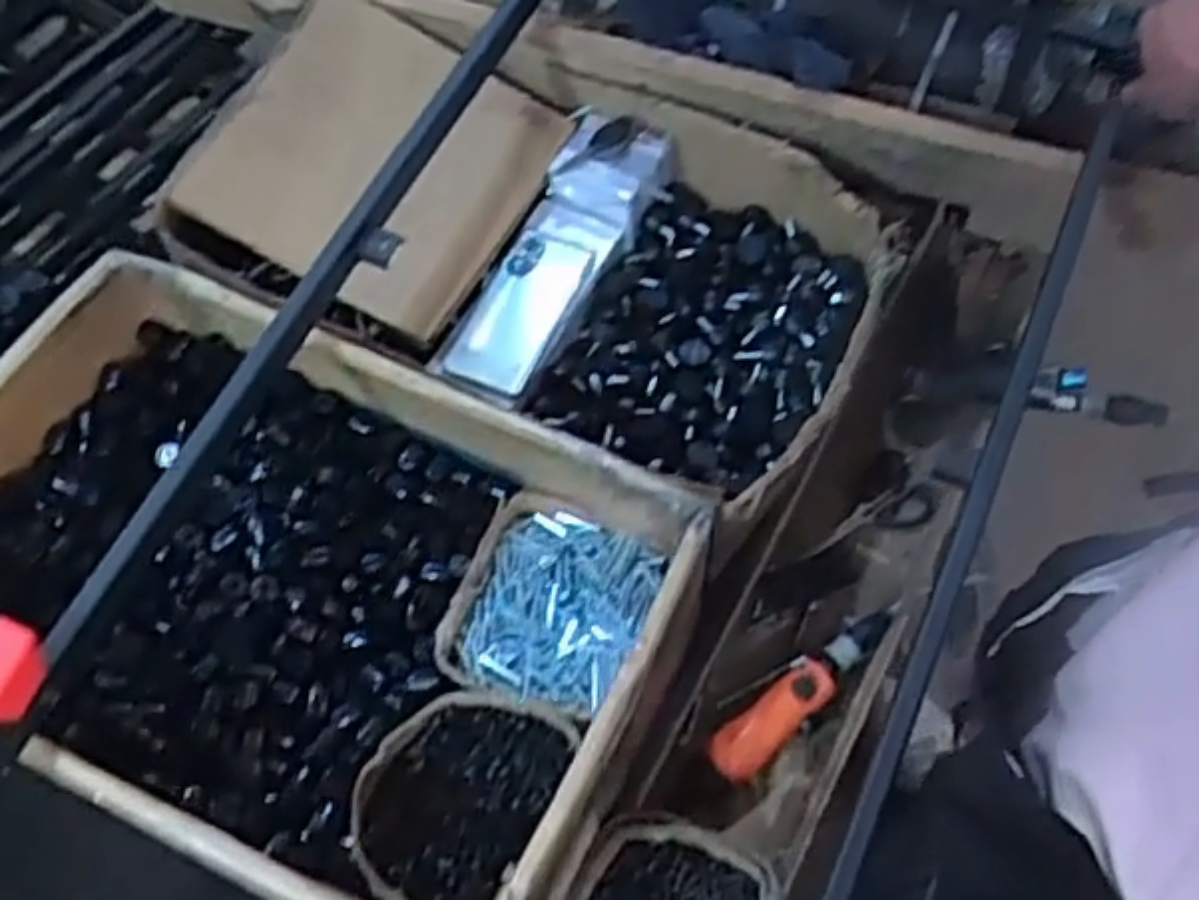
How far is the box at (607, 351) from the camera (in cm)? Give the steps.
Edges: (518, 232), (815, 409)
Real span across the line of sight ≈ 28.6 cm
Span in pixels = √((815 - 518)² + (409 - 232)²) = 346 px
Focal length ≈ 1190 px
Depth = focal length · real span / span in pixels = 1190 · 28.6 / 346 = 98.4 cm
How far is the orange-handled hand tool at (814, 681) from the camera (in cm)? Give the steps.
Edges: (722, 775), (897, 602)
Real span across the line of sight ≈ 19.4 cm
Span in pixels = √((897 - 722)² + (775 - 602)²) = 246 px
Depth = focal length · real span / span in pixels = 1190 · 19.4 / 246 = 93.8 cm
